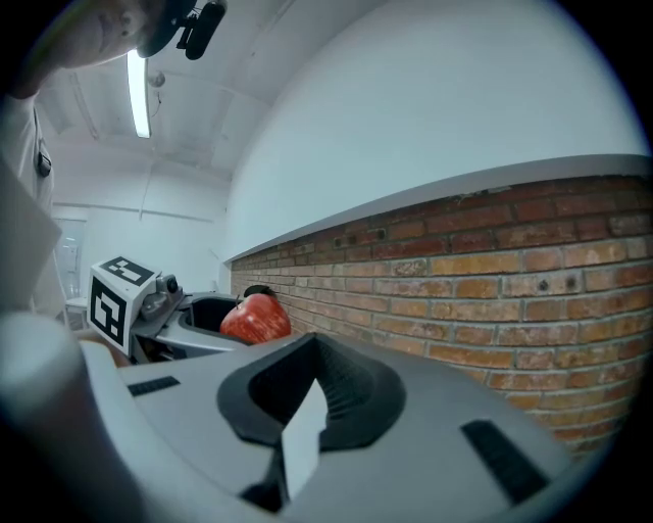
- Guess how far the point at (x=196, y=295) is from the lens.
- 17.4 cm
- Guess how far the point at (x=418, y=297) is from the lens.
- 38.2 cm
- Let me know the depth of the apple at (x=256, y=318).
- 13.8 cm
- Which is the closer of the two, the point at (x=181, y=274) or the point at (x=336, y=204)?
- the point at (x=336, y=204)
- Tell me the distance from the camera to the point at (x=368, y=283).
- 50.4 cm
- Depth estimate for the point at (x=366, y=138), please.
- 37.1 cm
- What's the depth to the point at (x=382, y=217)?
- 48.1 cm
